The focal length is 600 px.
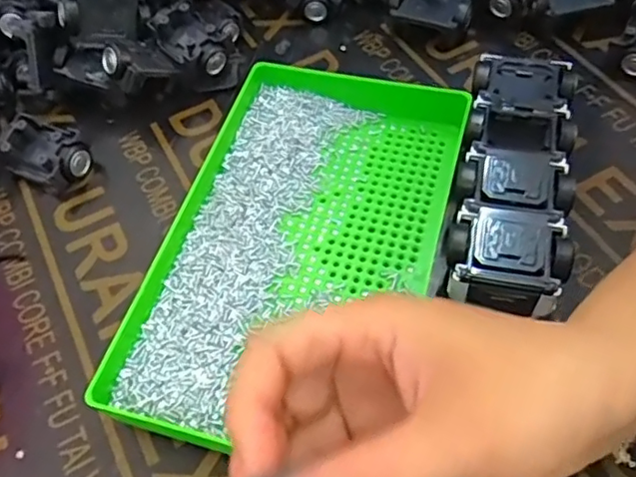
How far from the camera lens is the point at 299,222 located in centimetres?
36.8

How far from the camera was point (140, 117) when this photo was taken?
44.9cm

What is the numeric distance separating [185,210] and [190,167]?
0.064 m

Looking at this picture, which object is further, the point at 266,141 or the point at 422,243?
the point at 266,141

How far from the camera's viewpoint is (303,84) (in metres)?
0.406

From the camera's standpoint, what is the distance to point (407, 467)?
16.5cm

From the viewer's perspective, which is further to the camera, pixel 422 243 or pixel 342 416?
pixel 422 243

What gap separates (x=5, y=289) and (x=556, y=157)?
1.116ft

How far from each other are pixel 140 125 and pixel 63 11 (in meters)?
0.091

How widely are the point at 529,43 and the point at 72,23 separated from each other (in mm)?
335

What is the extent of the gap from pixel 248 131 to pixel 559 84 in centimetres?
19.9

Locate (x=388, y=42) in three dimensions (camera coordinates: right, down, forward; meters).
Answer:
(0.055, -0.151, 0.461)

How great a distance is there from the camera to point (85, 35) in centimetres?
44.0

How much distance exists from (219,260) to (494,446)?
0.216 metres

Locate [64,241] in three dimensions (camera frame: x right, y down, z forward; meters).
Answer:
(-0.164, 0.002, 0.390)

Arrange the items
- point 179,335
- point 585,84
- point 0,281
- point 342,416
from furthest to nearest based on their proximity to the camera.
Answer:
1. point 585,84
2. point 0,281
3. point 179,335
4. point 342,416

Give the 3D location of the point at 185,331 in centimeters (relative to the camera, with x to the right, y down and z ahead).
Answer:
(-7.1, 5.0, 32.2)

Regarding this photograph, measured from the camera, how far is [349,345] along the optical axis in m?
0.189

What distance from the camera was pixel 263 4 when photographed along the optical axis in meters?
0.504

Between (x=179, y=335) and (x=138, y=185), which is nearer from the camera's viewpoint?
(x=179, y=335)

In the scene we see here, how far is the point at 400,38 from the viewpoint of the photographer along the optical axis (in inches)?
18.18

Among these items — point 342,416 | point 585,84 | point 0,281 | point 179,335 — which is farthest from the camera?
point 585,84

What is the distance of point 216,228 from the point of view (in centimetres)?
35.6
